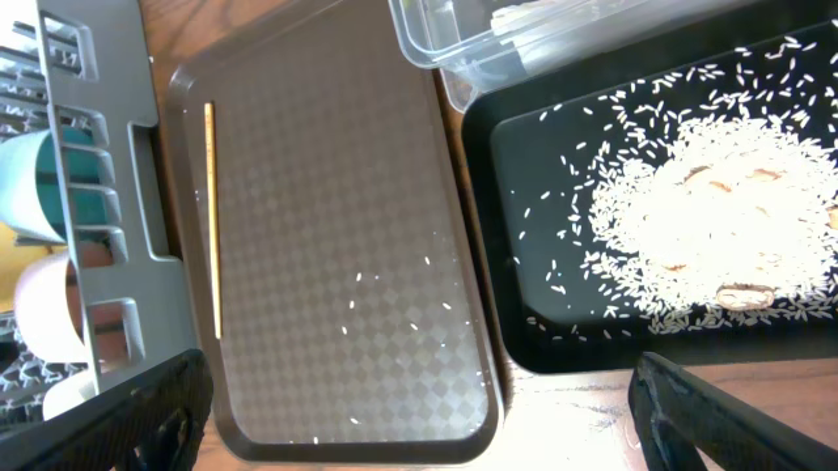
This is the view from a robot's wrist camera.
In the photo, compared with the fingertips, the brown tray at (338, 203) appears higher.
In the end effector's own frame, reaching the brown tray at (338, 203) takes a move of 69 mm left, 60 mm down and 281 mm forward.
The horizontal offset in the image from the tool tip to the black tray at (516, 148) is 73 mm right.
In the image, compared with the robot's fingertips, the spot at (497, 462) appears lower.
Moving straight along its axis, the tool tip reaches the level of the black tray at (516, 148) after 239 mm.
